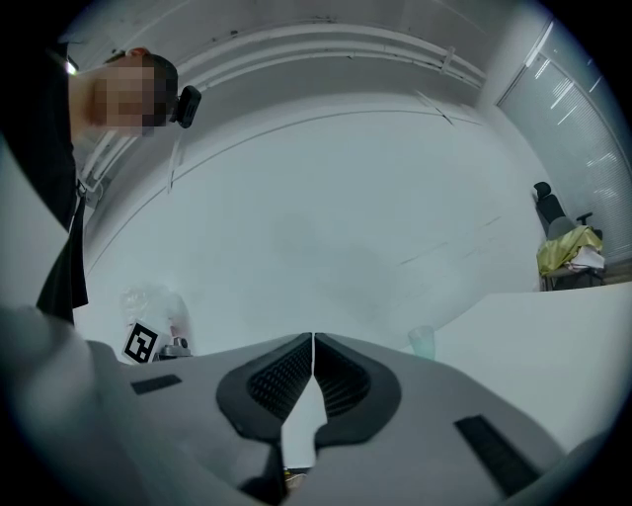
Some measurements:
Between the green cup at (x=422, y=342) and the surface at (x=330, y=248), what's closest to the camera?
The green cup at (x=422, y=342)
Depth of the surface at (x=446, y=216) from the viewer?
0.648 metres
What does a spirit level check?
Whether a surface is level
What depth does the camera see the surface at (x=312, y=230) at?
0.663 metres
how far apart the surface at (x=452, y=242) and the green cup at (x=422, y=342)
0.576 metres
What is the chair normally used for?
Sitting on
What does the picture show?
A fisheye view over a grey gripper with black-lined jaws shows a white surface with a greenish cup, a black-and-white square marker, a person at the left and a chair at the right.
